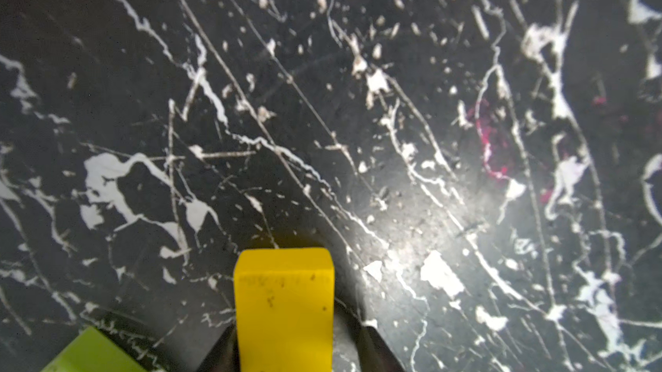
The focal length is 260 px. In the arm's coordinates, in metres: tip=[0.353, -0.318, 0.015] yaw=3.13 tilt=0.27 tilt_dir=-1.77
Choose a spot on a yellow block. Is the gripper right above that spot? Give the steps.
Yellow block: pixel (283, 329)
Going straight down, the gripper lands at: (305, 341)
Gap right in the picture ≈ -0.007 m
Gap up in the picture ≈ 0.015 m
Picture right, in the arm's axes = (cos(yaw), sin(yaw)) = (cos(3.13), sin(3.13)) = (-1.000, 0.012)
Picture up, in the arm's axes = (-sin(yaw), cos(yaw)) = (-0.012, -1.000)
Move = gap right × picture right + gap up × picture up = -0.007 × (-1.000, 0.012) + 0.015 × (-0.012, -1.000) = (0.007, -0.015) m
Goal = tip + move = (0.353, -0.318) + (0.007, -0.015) = (0.360, -0.333) m
Length of the move = √(0.007² + (-0.015)²) = 0.017 m
Lined up (within 0.02 m)? 0.017 < 0.02, so yes
